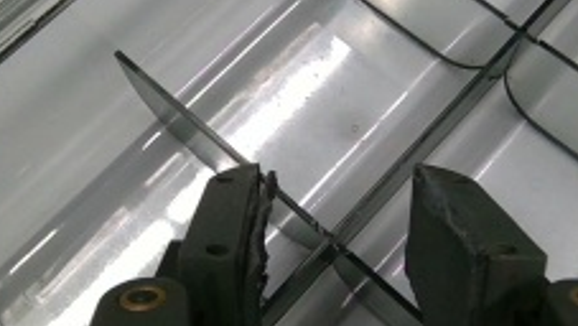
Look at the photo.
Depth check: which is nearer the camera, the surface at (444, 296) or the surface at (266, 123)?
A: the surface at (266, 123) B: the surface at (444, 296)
B
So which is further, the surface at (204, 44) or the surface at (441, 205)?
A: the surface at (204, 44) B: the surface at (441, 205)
A
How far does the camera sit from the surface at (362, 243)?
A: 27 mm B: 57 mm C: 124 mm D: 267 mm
C
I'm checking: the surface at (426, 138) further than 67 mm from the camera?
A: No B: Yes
B
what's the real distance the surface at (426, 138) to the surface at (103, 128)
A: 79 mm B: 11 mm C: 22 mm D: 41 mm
A
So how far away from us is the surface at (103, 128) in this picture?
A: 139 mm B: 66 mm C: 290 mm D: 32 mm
A
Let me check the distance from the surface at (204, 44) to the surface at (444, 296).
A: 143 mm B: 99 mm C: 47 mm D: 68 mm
B
